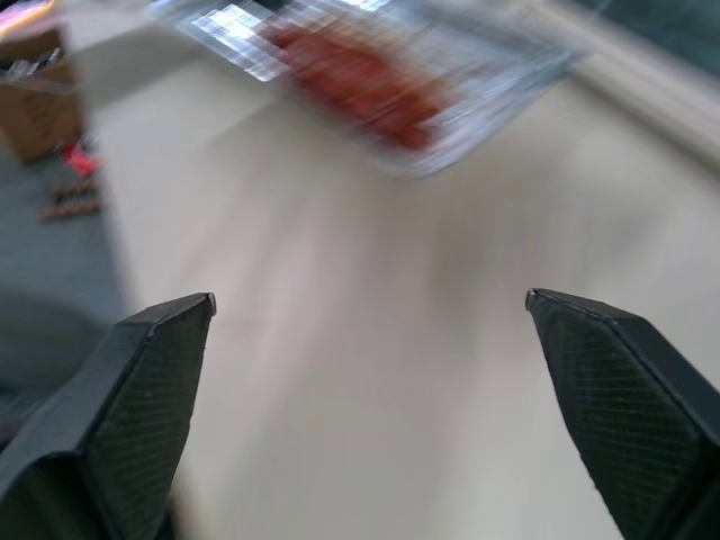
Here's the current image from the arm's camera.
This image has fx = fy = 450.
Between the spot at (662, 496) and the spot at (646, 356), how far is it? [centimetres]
about 1.9 centimetres
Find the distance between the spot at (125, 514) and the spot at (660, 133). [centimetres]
about 33.8 centimetres
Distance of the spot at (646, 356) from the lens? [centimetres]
about 6.6 centimetres
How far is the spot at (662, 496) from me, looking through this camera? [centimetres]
about 6.1 centimetres
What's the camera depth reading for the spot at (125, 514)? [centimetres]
about 6.1 centimetres
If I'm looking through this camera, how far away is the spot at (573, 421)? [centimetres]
about 8.3 centimetres
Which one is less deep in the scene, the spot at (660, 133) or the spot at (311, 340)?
the spot at (311, 340)
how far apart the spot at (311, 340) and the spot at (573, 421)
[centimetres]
about 12.7 centimetres
